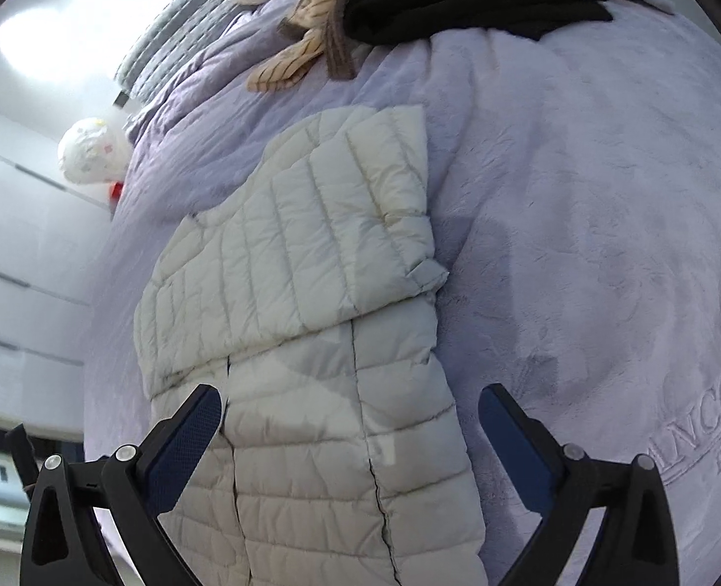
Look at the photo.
<question>Along the viewing direction, how far away is the spot at (283, 466)?</question>
<answer>Around 20.0 centimetres.</answer>
<question>In terms of depth, which comes first from the camera: the spot at (89, 288) or the spot at (258, 331)?</question>
<answer>The spot at (258, 331).</answer>
<question>Measure how far the spot at (89, 288) and the spot at (336, 322) are from each other.</question>
<answer>Around 202.7 centimetres.</answer>
<question>does the spot at (163, 464) sit closer to the lens than the spot at (336, 322) does</question>
<answer>Yep.</answer>
<question>Where along the depth axis is the spot at (570, 502), counting from the camera?</question>
<answer>Around 4.4 centimetres.</answer>
<question>How far away from the viewer does the spot at (452, 249) sit?</question>
<answer>Around 20.8 centimetres.</answer>
<question>The spot at (258, 331) is how far from the spot at (570, 502)?</question>
<answer>Around 23.8 centimetres.</answer>
